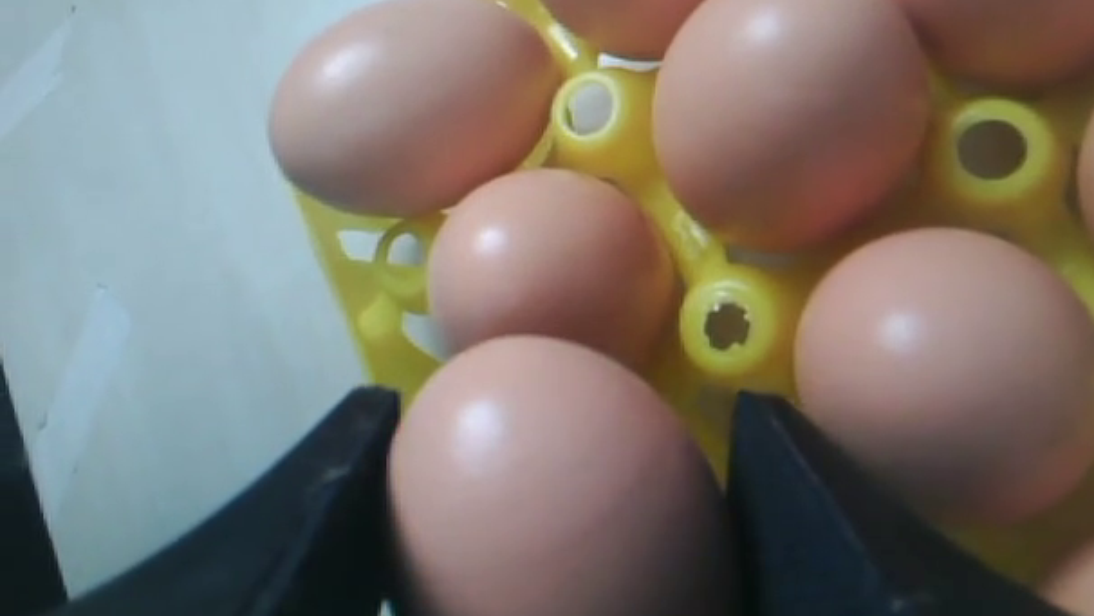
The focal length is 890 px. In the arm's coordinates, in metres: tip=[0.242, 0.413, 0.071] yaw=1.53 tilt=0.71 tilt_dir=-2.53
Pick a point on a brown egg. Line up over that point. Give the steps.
Brown egg: pixel (558, 522)
Going straight down, the gripper lands at: (571, 451)
Error right in the picture ≈ 0.012 m
Error up in the picture ≈ -0.005 m
Picture right, in the arm's axes = (cos(yaw), sin(yaw)) = (cos(1.53), sin(1.53)) = (0.041, 0.999)
Picture up, in the arm's axes = (-sin(yaw), cos(yaw)) = (-0.999, 0.041)
Move = error right · picture right + error up · picture up = 0.012 · (0.041, 0.999) + (-0.005) · (-0.999, 0.041) = (0.005, 0.012) m
Goal = tip + move = (0.242, 0.413) + (0.005, 0.012) = (0.247, 0.425) m
Distance to move = √(0.005² + 0.012²) = 0.013 m
Already lined up (within 0.02 m)? 0.013 < 0.02, so yes
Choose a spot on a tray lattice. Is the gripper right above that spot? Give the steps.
Tray lattice: pixel (732, 324)
Going straight down, the gripper lands at: (571, 451)
Error right in the picture ≈ 0.013 m
Error up in the picture ≈ 0.020 m
Picture right, in the arm's axes = (cos(yaw), sin(yaw)) = (cos(1.53), sin(1.53)) = (0.041, 0.999)
Picture up, in the arm's axes = (-sin(yaw), cos(yaw)) = (-0.999, 0.041)
Move = error right · picture right + error up · picture up = 0.013 · (0.041, 0.999) + 0.020 · (-0.999, 0.041) = (-0.019, 0.014) m
Goal = tip + move = (0.242, 0.413) + (-0.019, 0.014) = (0.223, 0.427) m
Distance to move = √((-0.019)² + 0.014²) = 0.024 m
Lined up (within 0.02 m)? 0.024 ≥ 0.02, so no
